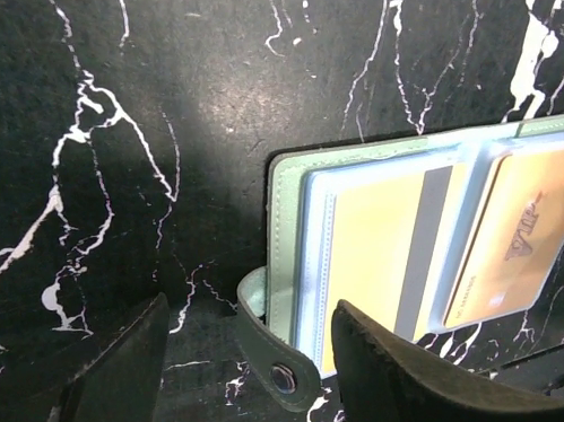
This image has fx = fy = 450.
With respect to the gripper tips, the lateral displacement of the gold-orange credit card at x=538, y=190 is 11.6 cm right.
The remaining forward travel before the fingers are even with the gold-orange credit card at x=538, y=190 is 5.1 cm.
